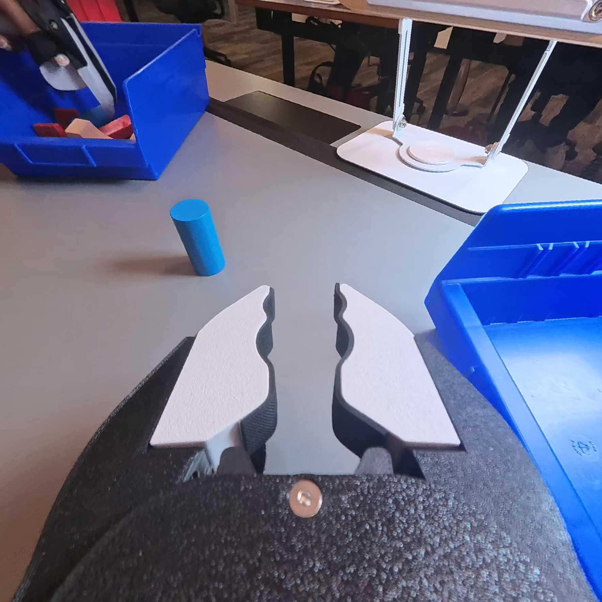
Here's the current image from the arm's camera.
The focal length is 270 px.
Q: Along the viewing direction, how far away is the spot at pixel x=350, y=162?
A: Approximately 0.383 metres.
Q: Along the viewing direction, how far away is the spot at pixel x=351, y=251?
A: Approximately 0.276 metres.
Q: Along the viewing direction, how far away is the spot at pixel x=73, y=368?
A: Approximately 0.203 metres.
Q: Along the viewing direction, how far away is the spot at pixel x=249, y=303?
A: Approximately 0.112 metres.
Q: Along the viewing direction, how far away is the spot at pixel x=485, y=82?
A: Approximately 2.698 metres.
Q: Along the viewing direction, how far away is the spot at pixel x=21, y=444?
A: Approximately 0.172 metres.
